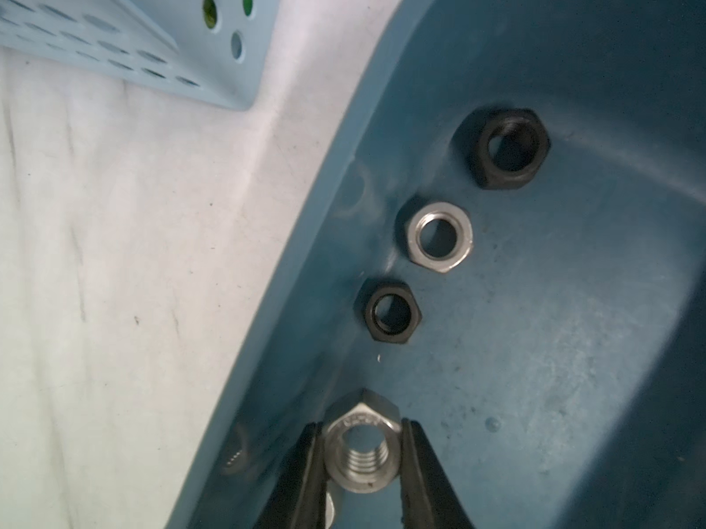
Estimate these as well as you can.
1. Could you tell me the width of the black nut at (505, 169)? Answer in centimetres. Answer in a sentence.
Edge to edge, the black nut at (505, 169) spans 2.2 cm.
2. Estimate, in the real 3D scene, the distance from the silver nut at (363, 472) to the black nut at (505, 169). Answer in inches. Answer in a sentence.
In the real scene, the silver nut at (363, 472) and the black nut at (505, 169) are separated by 4.1 in, point to point.
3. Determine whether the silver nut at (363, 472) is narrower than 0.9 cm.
no
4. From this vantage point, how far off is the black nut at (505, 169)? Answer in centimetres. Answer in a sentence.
Seen from the camera, the black nut at (505, 169) lies at a depth of 10.8 cm.
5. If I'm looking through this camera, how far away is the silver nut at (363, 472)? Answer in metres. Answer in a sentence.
The z-distance from the camera to the silver nut at (363, 472) is 0.084 m.
